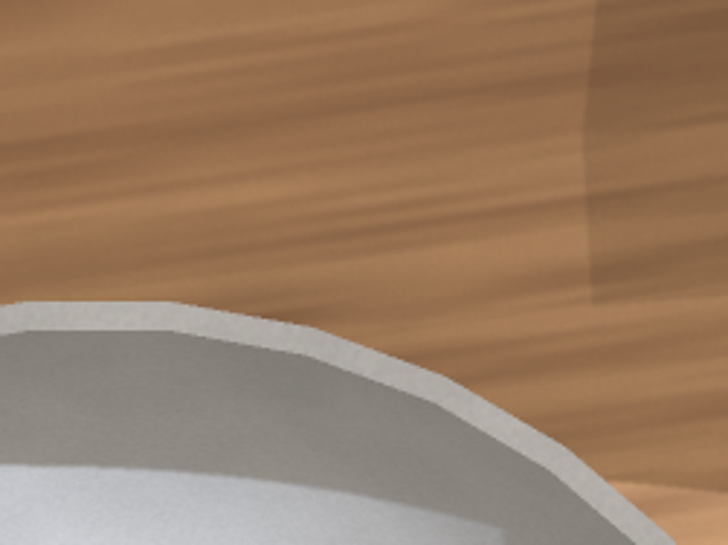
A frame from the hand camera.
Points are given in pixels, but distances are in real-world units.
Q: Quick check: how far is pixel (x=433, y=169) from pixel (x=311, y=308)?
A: approx. 2.7 cm
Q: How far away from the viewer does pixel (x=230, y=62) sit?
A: approx. 19.1 cm
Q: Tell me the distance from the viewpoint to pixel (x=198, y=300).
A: approx. 19.1 cm
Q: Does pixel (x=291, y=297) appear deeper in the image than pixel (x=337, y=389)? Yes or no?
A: yes
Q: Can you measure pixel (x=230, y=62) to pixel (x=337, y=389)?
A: approx. 6.5 cm
